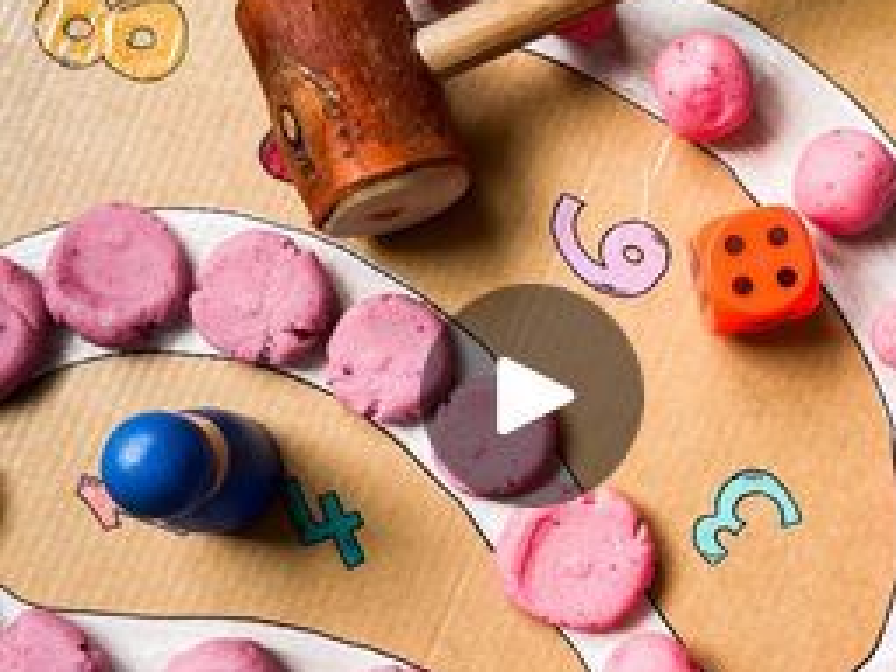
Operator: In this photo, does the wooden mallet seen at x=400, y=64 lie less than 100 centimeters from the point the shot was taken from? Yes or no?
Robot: yes
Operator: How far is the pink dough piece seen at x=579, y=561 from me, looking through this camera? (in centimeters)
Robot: Estimated at 69.0 centimeters.
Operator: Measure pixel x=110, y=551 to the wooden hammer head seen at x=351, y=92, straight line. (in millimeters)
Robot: That's roughly 118 millimeters.
